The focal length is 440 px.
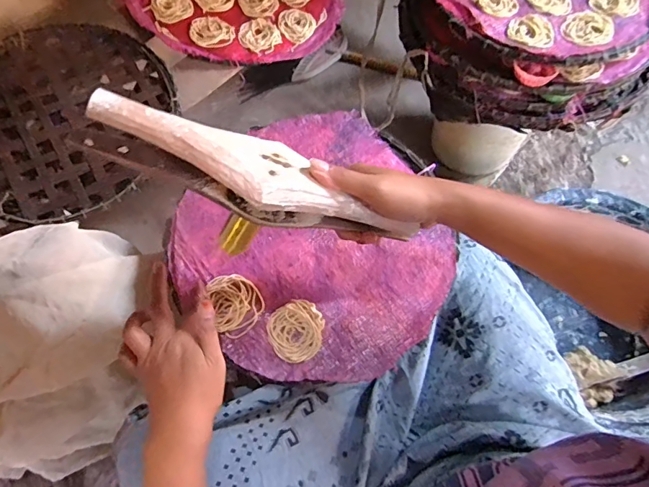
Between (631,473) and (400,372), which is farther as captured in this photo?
(400,372)

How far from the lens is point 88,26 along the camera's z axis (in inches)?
28.13

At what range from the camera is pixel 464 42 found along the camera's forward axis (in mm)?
675

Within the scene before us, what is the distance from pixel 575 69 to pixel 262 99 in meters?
0.75

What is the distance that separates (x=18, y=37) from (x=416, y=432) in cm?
84.1

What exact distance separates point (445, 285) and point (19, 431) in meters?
0.65

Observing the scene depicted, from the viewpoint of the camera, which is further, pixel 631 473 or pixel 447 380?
pixel 447 380

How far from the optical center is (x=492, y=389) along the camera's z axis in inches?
20.68

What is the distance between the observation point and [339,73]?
3.926 feet

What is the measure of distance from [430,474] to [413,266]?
0.23 meters

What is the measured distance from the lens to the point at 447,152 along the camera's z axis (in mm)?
982

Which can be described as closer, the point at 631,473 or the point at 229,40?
the point at 631,473

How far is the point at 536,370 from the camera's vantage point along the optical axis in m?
0.53

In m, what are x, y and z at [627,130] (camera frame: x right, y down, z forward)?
(0.751, -0.280, 1.112)

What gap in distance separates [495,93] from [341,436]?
1.814 feet

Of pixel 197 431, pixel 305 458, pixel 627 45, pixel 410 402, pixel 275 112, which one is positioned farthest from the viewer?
pixel 275 112

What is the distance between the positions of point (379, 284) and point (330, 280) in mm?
57

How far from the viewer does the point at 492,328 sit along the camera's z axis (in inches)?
21.30

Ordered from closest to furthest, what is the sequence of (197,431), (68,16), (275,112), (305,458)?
(197,431) → (305,458) → (68,16) → (275,112)

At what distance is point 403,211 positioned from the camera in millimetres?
387

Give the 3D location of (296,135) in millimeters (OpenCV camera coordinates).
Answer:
(-39, -151, 609)

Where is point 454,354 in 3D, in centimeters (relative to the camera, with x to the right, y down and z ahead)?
(16.2, 13.8, 55.0)

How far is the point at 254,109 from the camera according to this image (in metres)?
1.14
